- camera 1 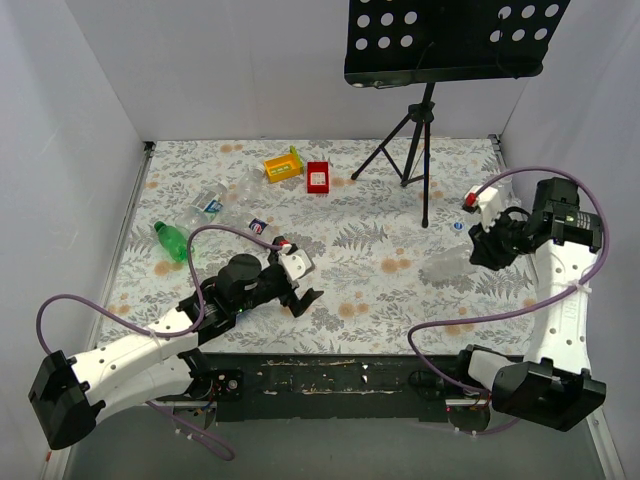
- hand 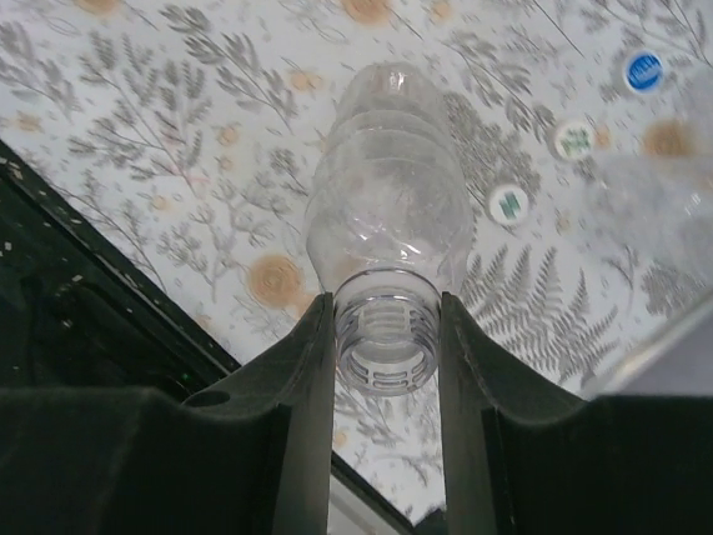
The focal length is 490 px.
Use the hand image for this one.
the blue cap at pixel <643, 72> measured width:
2.7 cm.
